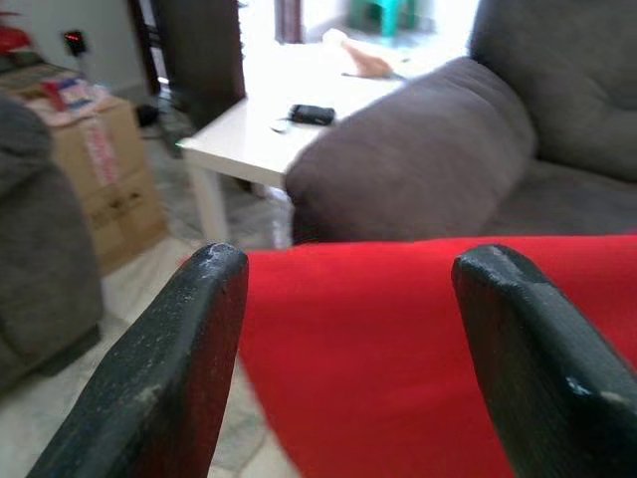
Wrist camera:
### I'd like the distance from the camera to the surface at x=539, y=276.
Measured from the camera, the surface at x=539, y=276 is 7.8 cm away.

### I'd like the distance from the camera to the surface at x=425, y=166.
Measured from the camera, the surface at x=425, y=166 is 52.6 cm away.

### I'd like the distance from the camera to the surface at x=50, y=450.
Measured from the camera, the surface at x=50, y=450 is 5.2 cm away.

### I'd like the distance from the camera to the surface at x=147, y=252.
Measured from the camera, the surface at x=147, y=252 is 111.1 cm away.

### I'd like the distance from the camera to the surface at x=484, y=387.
Measured from the camera, the surface at x=484, y=387 is 8.6 cm away.

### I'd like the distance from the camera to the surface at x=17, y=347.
Measured from the camera, the surface at x=17, y=347 is 75.8 cm away.

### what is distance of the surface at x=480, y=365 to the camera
The surface at x=480, y=365 appears at a camera distance of 8.8 cm.

